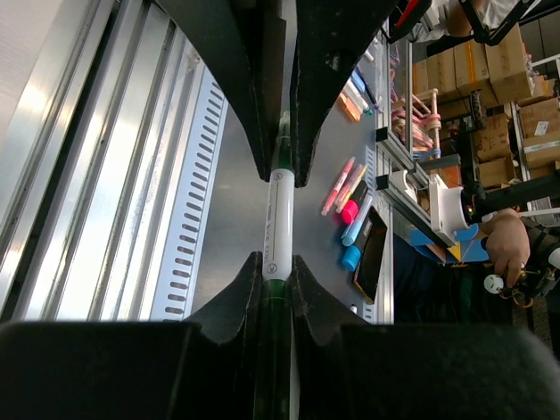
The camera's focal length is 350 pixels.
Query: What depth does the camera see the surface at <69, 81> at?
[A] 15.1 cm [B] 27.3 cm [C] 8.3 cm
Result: B
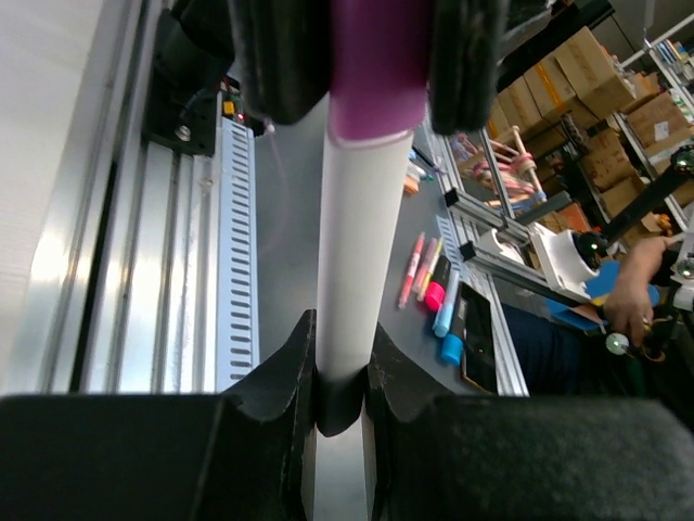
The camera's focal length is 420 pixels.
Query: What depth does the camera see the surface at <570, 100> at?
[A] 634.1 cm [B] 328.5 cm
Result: B
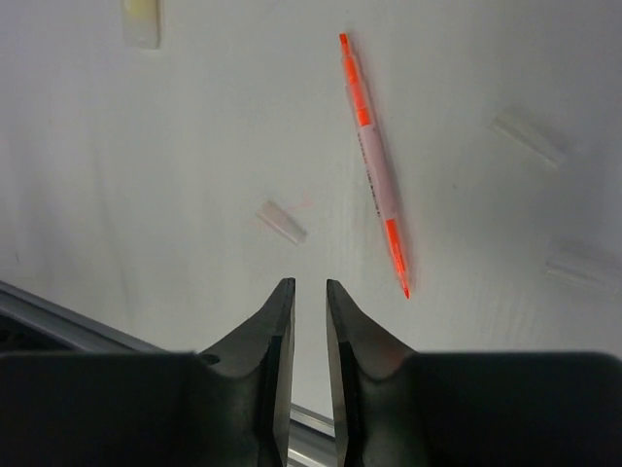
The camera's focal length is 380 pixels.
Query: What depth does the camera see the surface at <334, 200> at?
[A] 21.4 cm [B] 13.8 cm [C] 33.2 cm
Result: A
